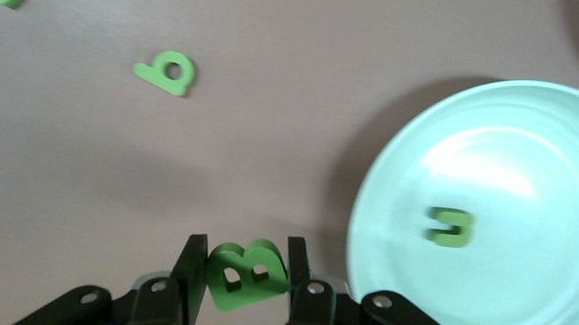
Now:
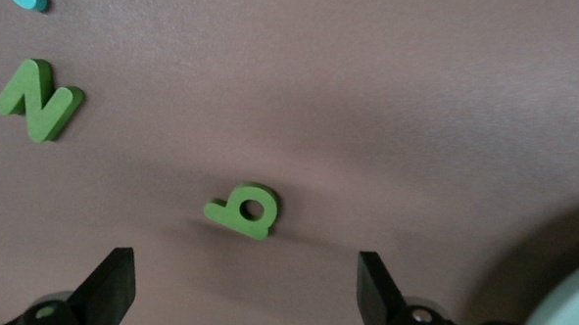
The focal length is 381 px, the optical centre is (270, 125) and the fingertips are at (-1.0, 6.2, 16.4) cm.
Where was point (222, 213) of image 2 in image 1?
[148, 70]
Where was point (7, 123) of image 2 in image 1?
out of view
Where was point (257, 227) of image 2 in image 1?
[175, 85]
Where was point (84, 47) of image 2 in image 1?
out of view
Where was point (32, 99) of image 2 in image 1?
out of view
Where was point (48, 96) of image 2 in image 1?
out of view
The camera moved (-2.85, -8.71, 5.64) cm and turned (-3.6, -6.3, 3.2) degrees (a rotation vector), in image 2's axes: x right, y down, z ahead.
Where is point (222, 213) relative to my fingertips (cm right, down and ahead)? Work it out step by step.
Same point in image 1: (148, 70)
Lens distortion: small
With the camera's turn undone = (148, 70) rotated by (3.6, 6.3, -3.2) degrees = (188, 53)
Shift in y = 53 - 213 = -160 px
Pixels from centre = 53 - 125 = -72 px
Depth = (focal length · move down - pixels from centre · move ahead) / shift = (381 · (-8.71) - (-72) · 5.64) / (-160) = (-3318.51 - (-406.08)) / (-160) = -2912.43 / (-160) = 18.2 cm
Right of the camera = (x - centre x) · depth / focal length = (222 - 270) · 18.2 / 381 = -2.3 cm
Down from the camera = (y - centre y) · depth / focal length = (213 - 125) · 18.2 / 381 = 4.2 cm
Offset = (right, down, depth) - fingertips = (-2.3, 4.2, 18.2) - (-1.0, 6.2, 16.4) = (-1.3, -2.0, 1.8) cm
Is that point where the fingertips would close? no
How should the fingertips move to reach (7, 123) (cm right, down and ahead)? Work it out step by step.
Same point in image 1: out of view, so can't triangulate
Depth ≈ 18.7 cm
Right of the camera ≈ -13.1 cm
Down from the camera ≈ -0.1 cm
Offset = (right, down, depth) - fingertips = (-13.1, -0.1, 18.7) - (-1.0, 6.2, 16.4) = (-12.1, -6.3, 2.3) cm
Is that point where the fingertips would close? no
